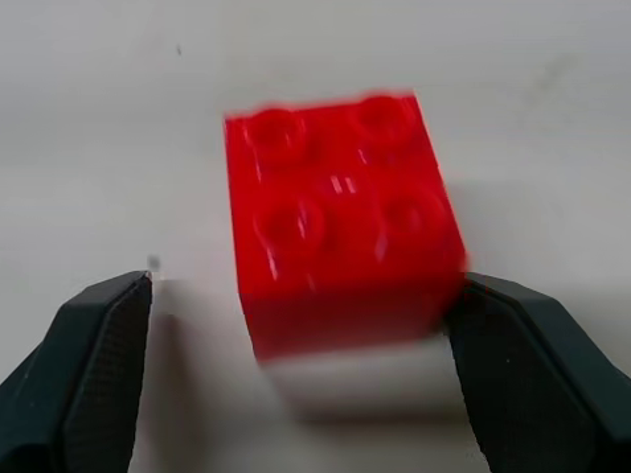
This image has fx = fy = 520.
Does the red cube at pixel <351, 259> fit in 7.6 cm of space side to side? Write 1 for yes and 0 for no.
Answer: 1
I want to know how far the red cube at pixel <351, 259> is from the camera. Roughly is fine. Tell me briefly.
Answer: Its depth is about 8 cm.
